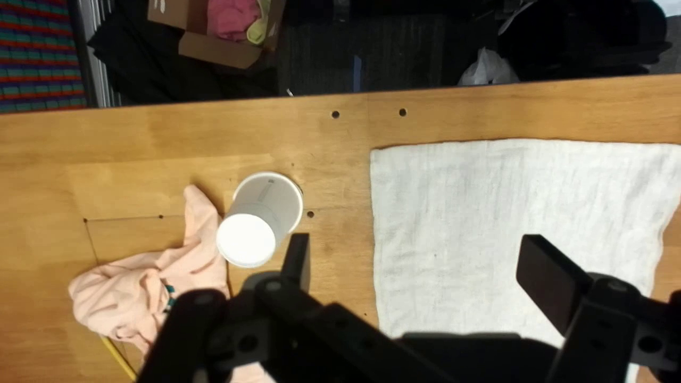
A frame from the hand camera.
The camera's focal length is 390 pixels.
The spot at pixel (509, 106) appears at a camera distance of 46.0 cm.
The scene depth at the spot at pixel (31, 321) is 58.4 cm.
The camera is separated from the spot at pixel (390, 238) by 51.6 cm.
In this image, the depth of the spot at pixel (608, 178) is roughly 47.6 cm.
The estimated depth of the spot at pixel (26, 261) from the camera is 55.4 cm.
The spot at pixel (51, 290) is at a depth of 56.7 cm.
